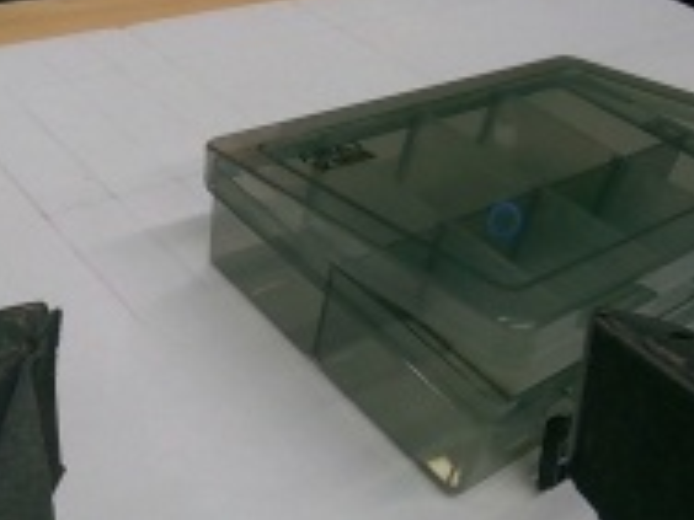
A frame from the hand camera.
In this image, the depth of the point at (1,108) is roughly 356 millimeters.
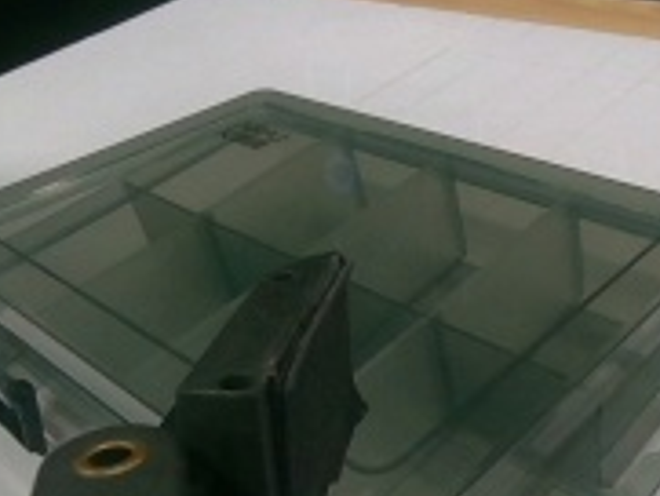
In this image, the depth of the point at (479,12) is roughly 521 millimeters.
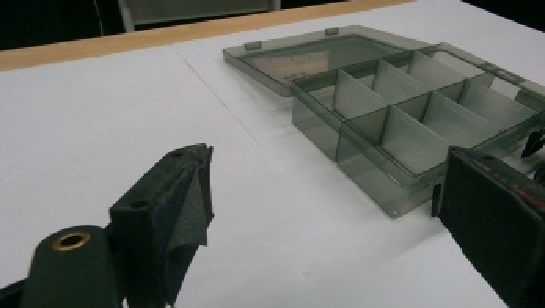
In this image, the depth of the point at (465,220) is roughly 84 millimeters.
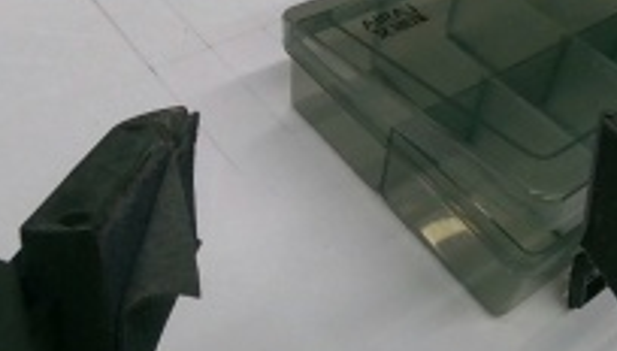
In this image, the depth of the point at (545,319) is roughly 226 millimeters.
